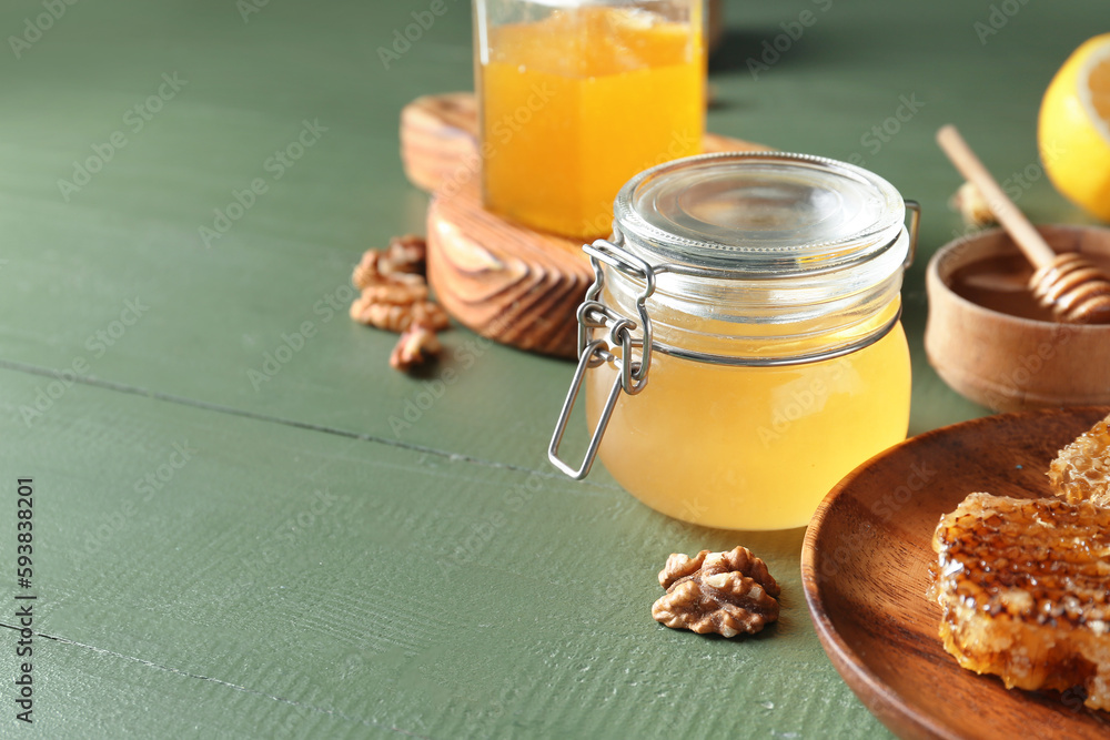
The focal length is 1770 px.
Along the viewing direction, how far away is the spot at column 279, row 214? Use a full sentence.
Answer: The distance from the camera to the spot at column 279, row 214 comes out to 756 mm.
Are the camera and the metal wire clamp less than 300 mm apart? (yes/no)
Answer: No.
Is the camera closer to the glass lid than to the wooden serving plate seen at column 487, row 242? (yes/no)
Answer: Yes.
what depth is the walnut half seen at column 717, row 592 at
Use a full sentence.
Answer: From the viewpoint of this photo, the walnut half seen at column 717, row 592 is 487 mm away.
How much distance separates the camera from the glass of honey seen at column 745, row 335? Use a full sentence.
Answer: Looking through the camera, the glass of honey seen at column 745, row 335 is about 490 mm away.
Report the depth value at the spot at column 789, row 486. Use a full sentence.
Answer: The scene depth at the spot at column 789, row 486 is 505 mm.
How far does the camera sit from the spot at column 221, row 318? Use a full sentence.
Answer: The z-distance from the camera to the spot at column 221, row 318 is 662 mm.
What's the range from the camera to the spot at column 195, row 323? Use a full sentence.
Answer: From where the picture was taken, the spot at column 195, row 323 is about 659 mm away.
